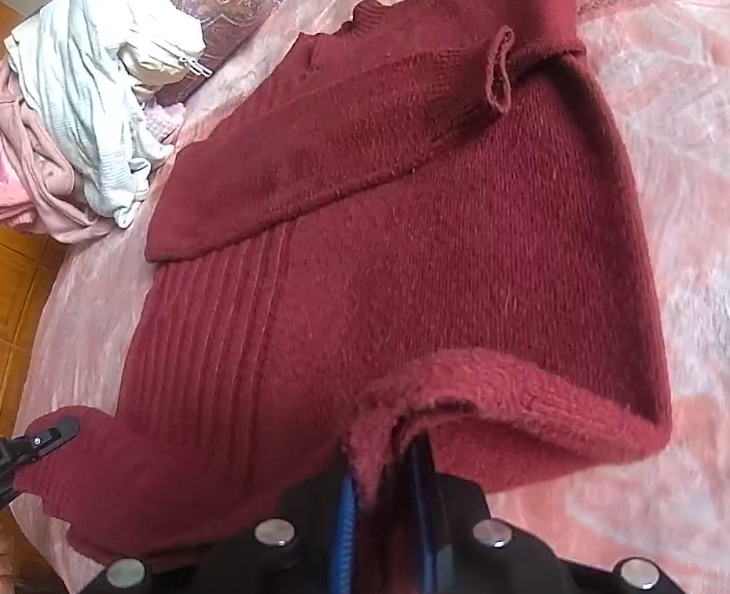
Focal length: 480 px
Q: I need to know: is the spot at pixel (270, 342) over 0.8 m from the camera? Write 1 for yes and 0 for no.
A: 0
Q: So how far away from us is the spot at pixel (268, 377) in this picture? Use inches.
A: 12.3
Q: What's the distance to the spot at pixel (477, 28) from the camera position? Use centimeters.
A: 31.7
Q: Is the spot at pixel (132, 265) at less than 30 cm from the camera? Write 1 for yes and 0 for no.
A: 0
